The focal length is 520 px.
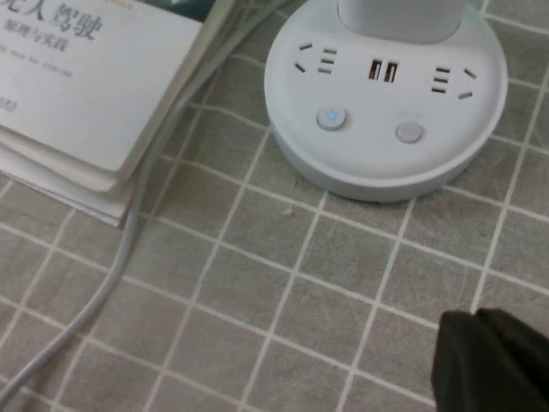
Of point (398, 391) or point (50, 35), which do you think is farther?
point (50, 35)

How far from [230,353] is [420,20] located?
209mm

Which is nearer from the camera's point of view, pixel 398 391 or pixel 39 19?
pixel 398 391

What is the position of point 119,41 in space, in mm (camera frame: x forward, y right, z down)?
(313, -93, -99)

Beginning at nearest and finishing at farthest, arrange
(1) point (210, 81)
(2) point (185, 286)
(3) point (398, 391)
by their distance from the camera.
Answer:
1. (3) point (398, 391)
2. (2) point (185, 286)
3. (1) point (210, 81)

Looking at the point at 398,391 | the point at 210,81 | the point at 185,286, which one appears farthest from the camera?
the point at 210,81

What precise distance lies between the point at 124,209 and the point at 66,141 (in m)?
0.05

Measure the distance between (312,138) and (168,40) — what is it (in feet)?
0.35

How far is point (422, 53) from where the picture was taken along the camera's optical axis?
0.988 ft

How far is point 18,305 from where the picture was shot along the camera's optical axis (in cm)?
30.5

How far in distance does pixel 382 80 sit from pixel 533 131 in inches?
3.82

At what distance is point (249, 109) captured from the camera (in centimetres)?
33.2

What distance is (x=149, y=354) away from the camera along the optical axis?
29.1 cm

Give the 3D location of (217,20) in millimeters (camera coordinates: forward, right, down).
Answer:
(315, -35, -112)

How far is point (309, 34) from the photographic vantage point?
0.31m

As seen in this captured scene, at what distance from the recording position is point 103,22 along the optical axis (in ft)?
1.04

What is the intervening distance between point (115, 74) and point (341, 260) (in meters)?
0.17

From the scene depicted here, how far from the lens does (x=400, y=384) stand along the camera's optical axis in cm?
27.6

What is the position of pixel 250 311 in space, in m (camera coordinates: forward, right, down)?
(0.294, -0.014, 0.060)

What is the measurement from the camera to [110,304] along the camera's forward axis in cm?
30.1

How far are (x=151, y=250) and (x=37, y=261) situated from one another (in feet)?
0.23

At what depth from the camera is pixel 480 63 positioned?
29.7 centimetres

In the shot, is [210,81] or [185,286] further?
[210,81]
